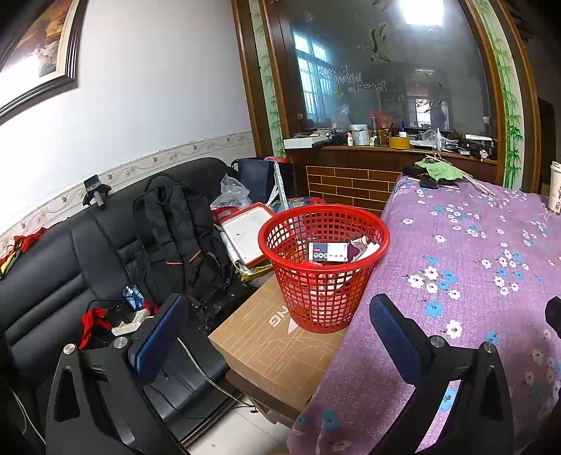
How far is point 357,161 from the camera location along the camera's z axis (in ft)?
3.286

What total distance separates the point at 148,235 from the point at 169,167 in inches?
25.13

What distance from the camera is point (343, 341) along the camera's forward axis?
19.5 centimetres

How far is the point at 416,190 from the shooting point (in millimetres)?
521

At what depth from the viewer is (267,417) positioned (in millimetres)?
572

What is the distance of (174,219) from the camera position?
0.704 meters

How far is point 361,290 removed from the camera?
29.8 cm

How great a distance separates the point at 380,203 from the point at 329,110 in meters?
0.655

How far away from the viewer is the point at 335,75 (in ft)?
3.284

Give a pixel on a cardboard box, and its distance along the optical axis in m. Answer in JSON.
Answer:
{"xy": [270, 346], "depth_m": 0.351}

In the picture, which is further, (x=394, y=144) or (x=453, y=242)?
(x=394, y=144)

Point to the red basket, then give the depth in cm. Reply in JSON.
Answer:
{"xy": [324, 241], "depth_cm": 43.0}

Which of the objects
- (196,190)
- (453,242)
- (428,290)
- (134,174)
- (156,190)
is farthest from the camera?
(134,174)

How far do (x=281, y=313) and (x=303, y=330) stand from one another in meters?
0.064

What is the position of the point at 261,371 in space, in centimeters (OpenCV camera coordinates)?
(-3.0, 23.2, 30.7)

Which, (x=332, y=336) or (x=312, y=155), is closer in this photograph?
(x=332, y=336)

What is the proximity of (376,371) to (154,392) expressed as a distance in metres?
0.611

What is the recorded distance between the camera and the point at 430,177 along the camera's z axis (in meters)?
0.570

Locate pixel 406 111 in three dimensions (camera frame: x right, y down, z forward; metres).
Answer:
(0.670, -0.640, 0.851)
